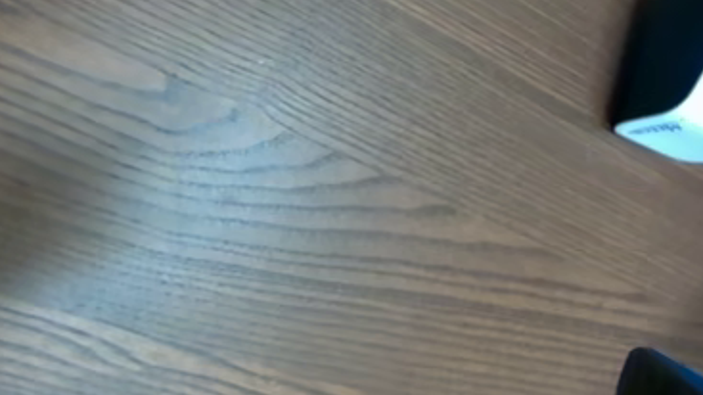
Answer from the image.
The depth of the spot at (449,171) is 376 millimetres.
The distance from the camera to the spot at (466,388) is 397 millimetres.
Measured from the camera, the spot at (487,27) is 381 millimetres away.
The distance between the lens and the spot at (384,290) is 362 millimetres.
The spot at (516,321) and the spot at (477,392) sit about 50 millimetres from each other.
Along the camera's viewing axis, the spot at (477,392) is 401 millimetres out.
